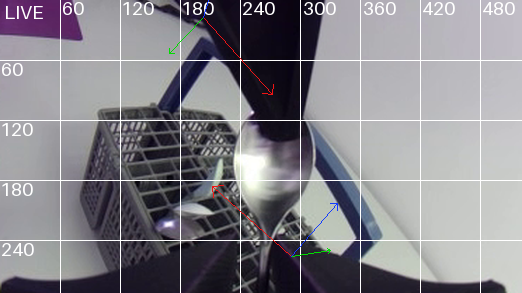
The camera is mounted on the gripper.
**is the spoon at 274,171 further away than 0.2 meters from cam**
no

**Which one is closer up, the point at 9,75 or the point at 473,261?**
the point at 9,75

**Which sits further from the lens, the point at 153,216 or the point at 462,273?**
the point at 462,273

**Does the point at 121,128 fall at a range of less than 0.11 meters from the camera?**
no

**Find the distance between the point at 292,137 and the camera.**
approx. 0.112 meters

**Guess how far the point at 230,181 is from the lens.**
approx. 0.280 meters

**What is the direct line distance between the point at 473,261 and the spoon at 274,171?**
approx. 0.709 meters

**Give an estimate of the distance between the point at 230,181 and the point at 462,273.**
approx. 0.640 meters

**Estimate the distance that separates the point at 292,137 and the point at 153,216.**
approx. 0.142 meters

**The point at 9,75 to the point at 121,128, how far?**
approx. 0.280 meters

